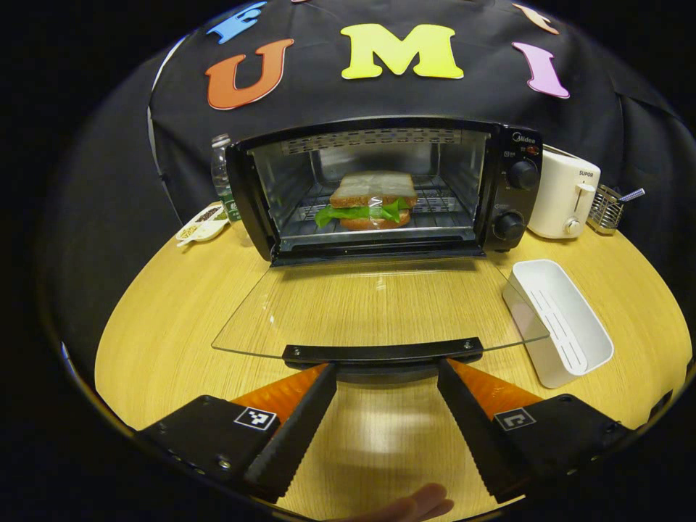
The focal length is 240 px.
Q: Out of pixel (259, 297) and the door handle at pixel (380, 352), which is closer in?
A: The door handle at pixel (380, 352)
Q: For this image, determine the depth of the electric oven at pixel (384, 190).
A: About 25.8 centimeters
Q: i need the depth for the white tray at pixel (560, 321)
A: About 15.7 centimeters
Q: Looking at this photo, is pixel (280, 259) or pixel (240, 362) farther from where the picture was taken?
A: Pixel (280, 259)
Q: Does the camera see pixel (312, 249) from a shorter distance than pixel (492, 357)? Return a boolean.
A: False
